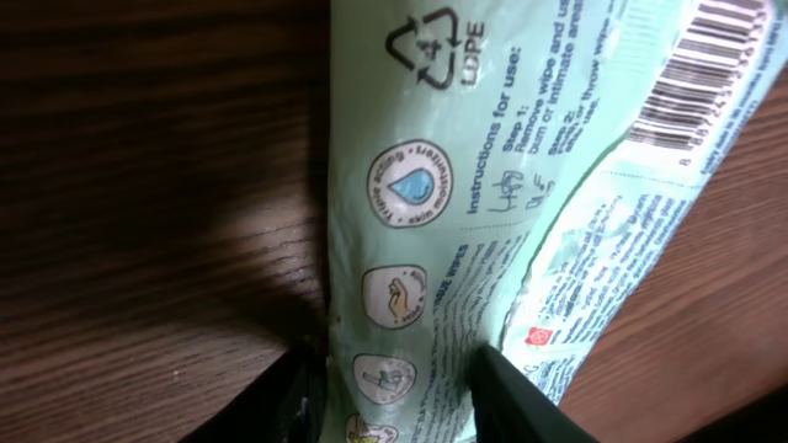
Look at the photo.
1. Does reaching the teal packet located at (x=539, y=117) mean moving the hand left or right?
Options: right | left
right
